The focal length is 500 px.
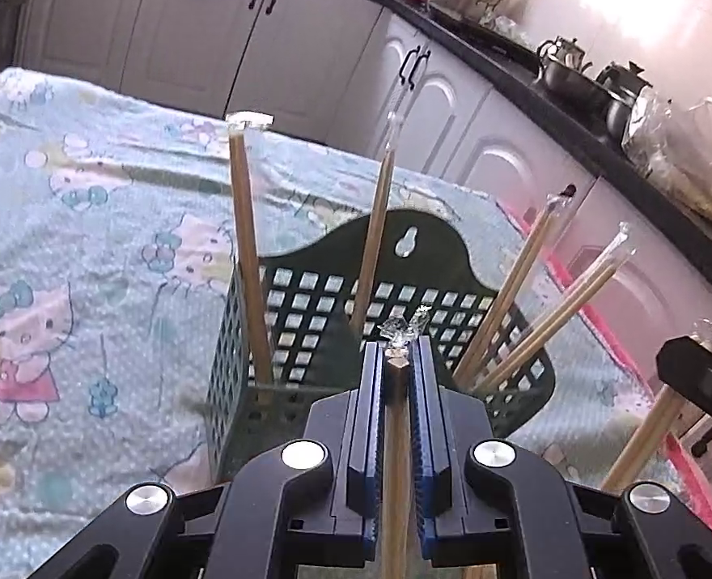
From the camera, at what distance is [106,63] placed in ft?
4.784

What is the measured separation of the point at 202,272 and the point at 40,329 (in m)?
0.146

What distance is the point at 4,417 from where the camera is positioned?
0.229 m

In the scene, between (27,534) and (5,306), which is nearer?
(27,534)

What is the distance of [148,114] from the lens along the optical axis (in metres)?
0.554

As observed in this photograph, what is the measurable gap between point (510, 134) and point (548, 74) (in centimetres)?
19.1

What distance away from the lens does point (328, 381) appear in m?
0.272

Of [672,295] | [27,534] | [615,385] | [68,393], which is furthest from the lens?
[672,295]

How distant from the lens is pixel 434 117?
1.196 metres

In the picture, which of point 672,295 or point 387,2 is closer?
point 672,295

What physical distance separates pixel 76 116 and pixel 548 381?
53.5cm

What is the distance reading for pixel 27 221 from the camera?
0.344 meters

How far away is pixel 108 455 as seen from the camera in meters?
0.247

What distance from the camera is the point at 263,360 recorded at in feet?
0.815

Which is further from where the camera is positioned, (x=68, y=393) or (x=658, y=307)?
(x=658, y=307)

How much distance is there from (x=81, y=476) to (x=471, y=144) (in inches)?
39.40

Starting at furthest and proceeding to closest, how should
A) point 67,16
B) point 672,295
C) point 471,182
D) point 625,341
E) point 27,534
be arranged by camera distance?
point 67,16 → point 471,182 → point 625,341 → point 672,295 → point 27,534

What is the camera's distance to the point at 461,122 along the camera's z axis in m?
1.083

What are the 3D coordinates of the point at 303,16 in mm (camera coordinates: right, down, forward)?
(-191, -924, 1521)

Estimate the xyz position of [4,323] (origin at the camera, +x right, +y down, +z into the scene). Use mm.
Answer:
(-234, 28, 272)

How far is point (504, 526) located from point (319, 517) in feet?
0.096

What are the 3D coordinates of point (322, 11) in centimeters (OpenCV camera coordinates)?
(-12.8, -94.7, 152.6)

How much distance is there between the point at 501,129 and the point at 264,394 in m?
0.898
